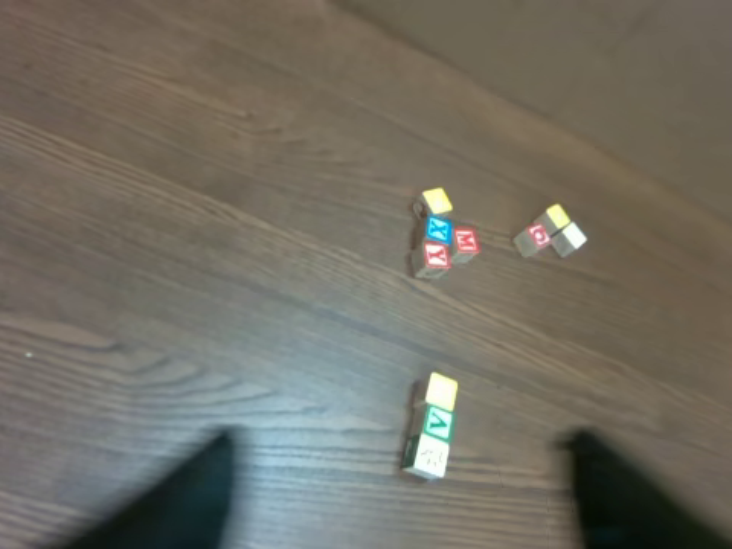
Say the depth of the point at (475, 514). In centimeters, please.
about 46.5cm
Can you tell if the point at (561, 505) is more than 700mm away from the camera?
no
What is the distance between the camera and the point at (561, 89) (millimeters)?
about 718mm
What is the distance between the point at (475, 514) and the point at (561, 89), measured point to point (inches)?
about 23.5in
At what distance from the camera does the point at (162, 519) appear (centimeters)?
about 6.4cm
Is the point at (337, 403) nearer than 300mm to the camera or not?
no
